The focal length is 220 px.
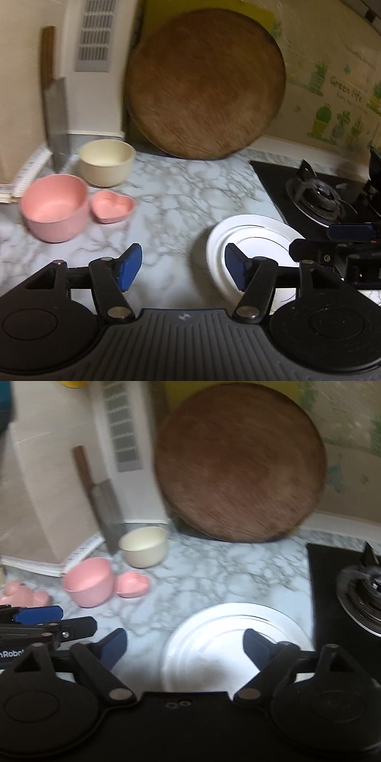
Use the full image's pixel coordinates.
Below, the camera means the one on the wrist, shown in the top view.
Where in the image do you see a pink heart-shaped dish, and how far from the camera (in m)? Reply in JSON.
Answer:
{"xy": [112, 205], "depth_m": 0.370}

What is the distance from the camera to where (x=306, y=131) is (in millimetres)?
698

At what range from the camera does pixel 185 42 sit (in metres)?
0.367

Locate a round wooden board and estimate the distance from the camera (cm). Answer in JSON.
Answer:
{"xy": [206, 85], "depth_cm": 44.0}

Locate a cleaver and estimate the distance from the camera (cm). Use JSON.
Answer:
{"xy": [56, 117], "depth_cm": 36.3}

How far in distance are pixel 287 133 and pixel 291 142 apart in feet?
0.138

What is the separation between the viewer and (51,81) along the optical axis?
0.300 meters

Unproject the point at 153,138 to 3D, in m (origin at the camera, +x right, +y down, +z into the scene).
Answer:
(-0.086, -0.122, 0.499)

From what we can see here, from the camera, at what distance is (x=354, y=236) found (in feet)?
0.580

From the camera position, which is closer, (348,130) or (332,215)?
(332,215)

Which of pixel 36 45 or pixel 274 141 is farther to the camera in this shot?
pixel 274 141

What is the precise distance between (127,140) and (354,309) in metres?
0.599

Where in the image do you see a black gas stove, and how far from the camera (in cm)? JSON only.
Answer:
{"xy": [318, 193], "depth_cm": 48.2}

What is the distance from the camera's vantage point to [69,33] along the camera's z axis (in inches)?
12.49

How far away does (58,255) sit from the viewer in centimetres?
26.6

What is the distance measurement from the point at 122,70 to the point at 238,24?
26.5 cm

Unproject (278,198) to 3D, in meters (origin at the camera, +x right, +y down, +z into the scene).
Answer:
(0.211, 0.019, 0.500)

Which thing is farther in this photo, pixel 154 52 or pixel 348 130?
pixel 348 130

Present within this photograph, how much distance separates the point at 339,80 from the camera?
22.85 inches

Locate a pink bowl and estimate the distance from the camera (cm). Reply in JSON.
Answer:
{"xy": [54, 207], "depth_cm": 32.5}

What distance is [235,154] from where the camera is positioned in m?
0.652

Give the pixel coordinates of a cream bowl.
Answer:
[106,161]

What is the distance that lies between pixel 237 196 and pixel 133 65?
355 mm
